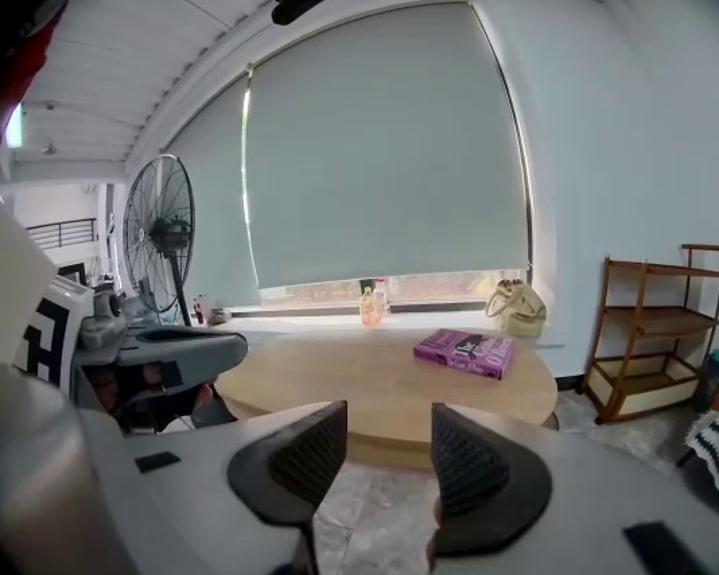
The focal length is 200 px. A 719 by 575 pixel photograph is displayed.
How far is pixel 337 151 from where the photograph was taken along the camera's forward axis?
3.532 feet

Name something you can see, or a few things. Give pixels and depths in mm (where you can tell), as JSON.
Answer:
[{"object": "book", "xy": [463, 352], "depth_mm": 453}, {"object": "table", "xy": [387, 385], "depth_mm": 435}, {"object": "wooden shelf", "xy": [663, 317]}]

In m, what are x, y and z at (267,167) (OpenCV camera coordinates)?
(-0.646, -0.820, 1.268)

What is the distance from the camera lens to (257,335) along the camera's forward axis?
1.278 m

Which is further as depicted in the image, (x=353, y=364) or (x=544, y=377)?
(x=353, y=364)

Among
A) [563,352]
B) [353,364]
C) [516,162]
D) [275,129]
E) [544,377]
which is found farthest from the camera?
[275,129]

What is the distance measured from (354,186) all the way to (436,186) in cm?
44.2

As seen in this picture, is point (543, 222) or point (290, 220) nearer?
point (543, 222)

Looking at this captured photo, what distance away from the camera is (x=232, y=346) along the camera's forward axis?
0.161 m

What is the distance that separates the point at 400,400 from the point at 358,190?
104.4cm

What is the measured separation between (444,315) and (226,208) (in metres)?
1.781

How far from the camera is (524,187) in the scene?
0.766m

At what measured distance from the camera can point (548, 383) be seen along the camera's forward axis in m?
0.291

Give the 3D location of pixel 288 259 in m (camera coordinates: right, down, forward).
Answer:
(-0.466, -0.188, 1.325)

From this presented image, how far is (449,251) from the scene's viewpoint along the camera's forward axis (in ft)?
3.164

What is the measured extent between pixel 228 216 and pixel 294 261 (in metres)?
0.760

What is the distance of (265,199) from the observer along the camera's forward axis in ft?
4.306

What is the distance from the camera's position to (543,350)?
68.4 cm
